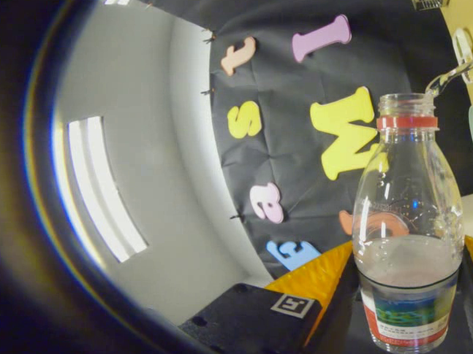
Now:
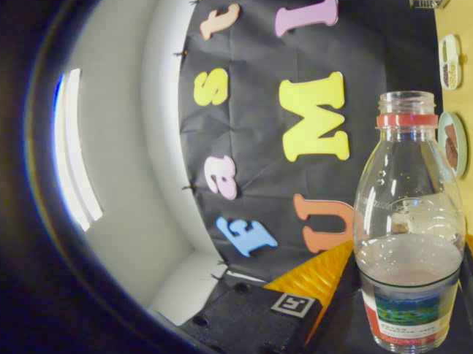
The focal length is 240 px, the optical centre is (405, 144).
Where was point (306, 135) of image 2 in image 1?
[343, 152]
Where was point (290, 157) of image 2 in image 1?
[331, 176]
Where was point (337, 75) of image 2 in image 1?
[362, 90]
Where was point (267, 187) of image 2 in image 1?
[312, 207]
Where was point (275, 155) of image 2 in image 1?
[317, 176]
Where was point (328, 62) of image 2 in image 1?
[352, 79]
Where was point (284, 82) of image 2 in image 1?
[314, 105]
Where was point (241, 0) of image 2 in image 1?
[254, 32]
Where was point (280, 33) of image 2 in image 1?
[299, 58]
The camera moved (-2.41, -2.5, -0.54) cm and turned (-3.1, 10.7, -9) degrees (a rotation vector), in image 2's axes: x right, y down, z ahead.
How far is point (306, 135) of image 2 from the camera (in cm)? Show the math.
In image 1: (343, 152)
Lens distortion: too large to triangulate
Depth: about 85.7 cm
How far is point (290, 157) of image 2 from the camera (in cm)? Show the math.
In image 1: (331, 176)
Lens distortion: too large to triangulate
Depth: about 87.5 cm
